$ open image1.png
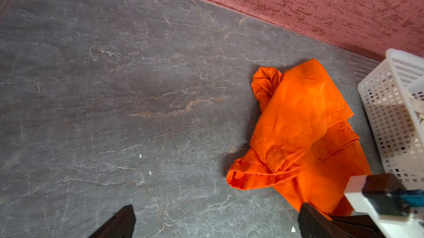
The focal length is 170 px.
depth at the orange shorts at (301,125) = 11.7 inches.
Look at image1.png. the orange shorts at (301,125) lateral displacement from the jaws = 6.1 inches to the right.
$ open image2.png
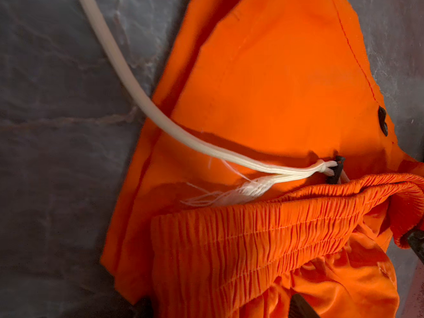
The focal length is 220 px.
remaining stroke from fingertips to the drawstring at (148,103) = 0.9 inches.
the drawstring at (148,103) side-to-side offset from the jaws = 1.0 inches to the left.
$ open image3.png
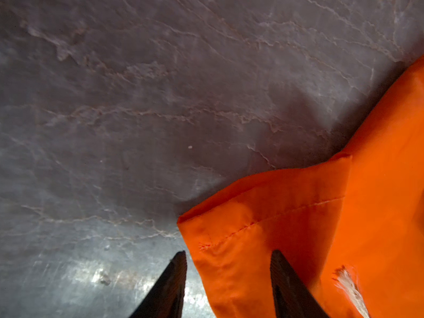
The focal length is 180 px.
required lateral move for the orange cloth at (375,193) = Right.
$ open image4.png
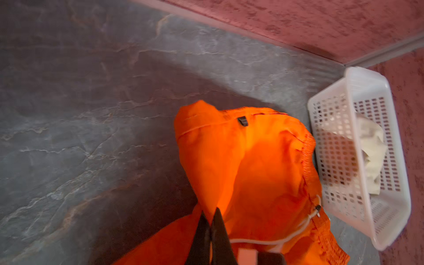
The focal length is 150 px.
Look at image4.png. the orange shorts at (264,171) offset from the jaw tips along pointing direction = 6.7 inches.
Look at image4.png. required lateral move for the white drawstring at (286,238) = Right.
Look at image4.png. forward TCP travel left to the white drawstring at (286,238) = 4.0 inches.
